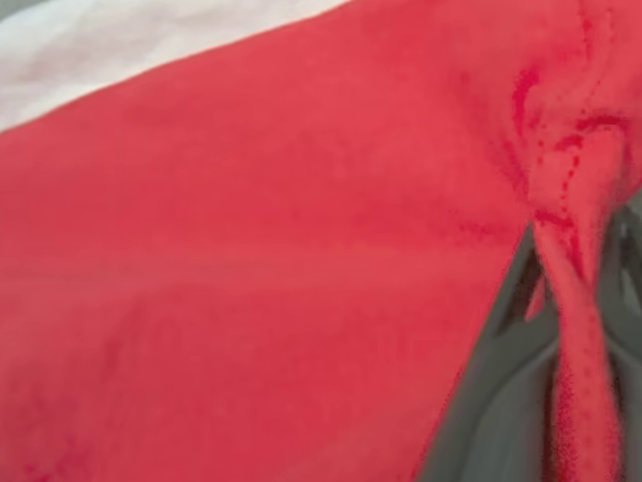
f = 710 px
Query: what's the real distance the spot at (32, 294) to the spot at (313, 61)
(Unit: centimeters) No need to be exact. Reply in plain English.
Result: Around 7 cm.
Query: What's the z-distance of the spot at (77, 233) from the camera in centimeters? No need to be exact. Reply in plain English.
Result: Roughly 17 cm from the viewpoint.
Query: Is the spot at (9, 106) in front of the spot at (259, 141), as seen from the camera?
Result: No
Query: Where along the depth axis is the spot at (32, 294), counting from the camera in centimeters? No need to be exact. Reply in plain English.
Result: I'd say 16 cm.
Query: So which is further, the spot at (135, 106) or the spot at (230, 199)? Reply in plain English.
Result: The spot at (135, 106) is further.
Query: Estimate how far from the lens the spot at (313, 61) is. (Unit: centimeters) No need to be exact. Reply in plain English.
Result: Somewhere near 15 cm.
